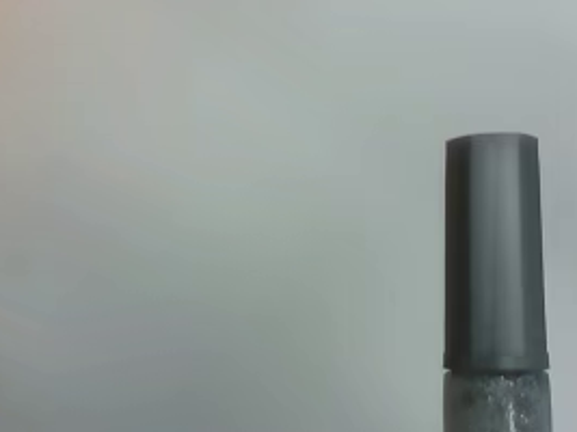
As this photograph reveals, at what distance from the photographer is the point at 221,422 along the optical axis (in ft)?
1.143

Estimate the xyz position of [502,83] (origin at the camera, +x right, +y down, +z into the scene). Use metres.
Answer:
(0.079, -0.049, 0.499)

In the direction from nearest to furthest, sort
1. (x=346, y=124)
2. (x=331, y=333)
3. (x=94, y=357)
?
(x=94, y=357) < (x=331, y=333) < (x=346, y=124)

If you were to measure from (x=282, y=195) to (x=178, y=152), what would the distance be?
0.036 metres

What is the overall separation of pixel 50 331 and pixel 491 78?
0.225 metres

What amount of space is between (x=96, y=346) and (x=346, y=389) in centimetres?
7.8

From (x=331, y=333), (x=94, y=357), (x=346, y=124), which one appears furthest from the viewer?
(x=346, y=124)

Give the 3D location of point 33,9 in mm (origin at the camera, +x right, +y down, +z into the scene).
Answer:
(-77, -63, 396)

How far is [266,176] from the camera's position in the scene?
409mm

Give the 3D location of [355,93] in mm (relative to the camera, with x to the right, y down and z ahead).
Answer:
(23, -42, 452)

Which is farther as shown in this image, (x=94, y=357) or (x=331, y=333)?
(x=331, y=333)

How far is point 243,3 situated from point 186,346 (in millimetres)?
142

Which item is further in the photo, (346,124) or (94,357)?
(346,124)

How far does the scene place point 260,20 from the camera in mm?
447

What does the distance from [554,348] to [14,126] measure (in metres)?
0.189

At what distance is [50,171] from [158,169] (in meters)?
0.036

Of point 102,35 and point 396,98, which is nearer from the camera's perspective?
point 102,35

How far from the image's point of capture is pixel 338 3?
0.474 meters

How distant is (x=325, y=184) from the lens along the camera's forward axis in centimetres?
42.0

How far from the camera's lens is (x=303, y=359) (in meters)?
0.376

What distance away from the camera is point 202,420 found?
1.134 ft

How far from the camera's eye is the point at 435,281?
1.384 ft

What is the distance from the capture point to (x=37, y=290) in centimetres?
34.1
